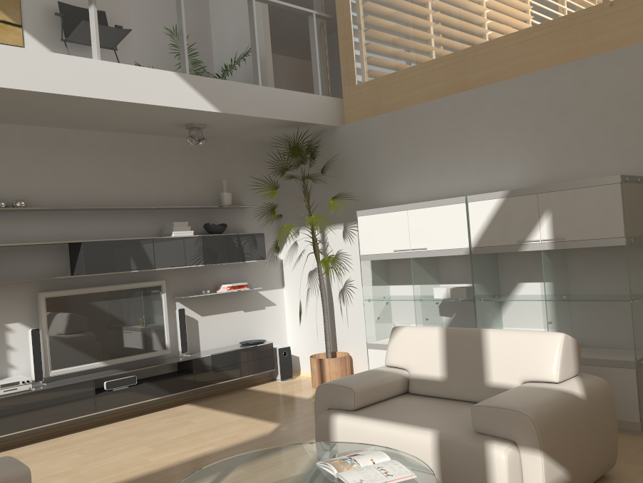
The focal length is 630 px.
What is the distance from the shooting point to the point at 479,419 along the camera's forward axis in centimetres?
318

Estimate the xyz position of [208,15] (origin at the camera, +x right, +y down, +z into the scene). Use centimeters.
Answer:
(-148, -296, 830)

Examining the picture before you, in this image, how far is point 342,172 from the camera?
666 cm

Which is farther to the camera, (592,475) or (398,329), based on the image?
(398,329)

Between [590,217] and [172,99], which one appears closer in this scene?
[590,217]

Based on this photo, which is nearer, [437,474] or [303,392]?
[437,474]

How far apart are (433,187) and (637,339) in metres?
2.23

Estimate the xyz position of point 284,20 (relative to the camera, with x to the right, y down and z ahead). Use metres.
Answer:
(-0.63, -3.79, 10.89)

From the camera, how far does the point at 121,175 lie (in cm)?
610

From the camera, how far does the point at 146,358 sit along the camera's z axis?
6.06m

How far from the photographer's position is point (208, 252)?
6.38 m

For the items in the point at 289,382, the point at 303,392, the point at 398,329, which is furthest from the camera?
the point at 289,382

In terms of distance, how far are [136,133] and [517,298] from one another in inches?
153

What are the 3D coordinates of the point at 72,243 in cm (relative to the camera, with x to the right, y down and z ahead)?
(-223, 2, 563)

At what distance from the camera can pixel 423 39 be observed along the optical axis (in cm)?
598

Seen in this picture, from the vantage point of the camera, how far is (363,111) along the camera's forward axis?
655 cm

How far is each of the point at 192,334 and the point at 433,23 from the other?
152 inches

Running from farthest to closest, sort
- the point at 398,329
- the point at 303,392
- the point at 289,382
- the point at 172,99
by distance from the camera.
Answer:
the point at 289,382 > the point at 303,392 > the point at 172,99 > the point at 398,329

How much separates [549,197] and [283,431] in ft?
8.91

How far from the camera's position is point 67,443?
16.9ft

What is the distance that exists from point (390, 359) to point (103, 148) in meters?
3.49

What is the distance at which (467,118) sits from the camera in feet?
18.2

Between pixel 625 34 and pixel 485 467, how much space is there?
3420 mm
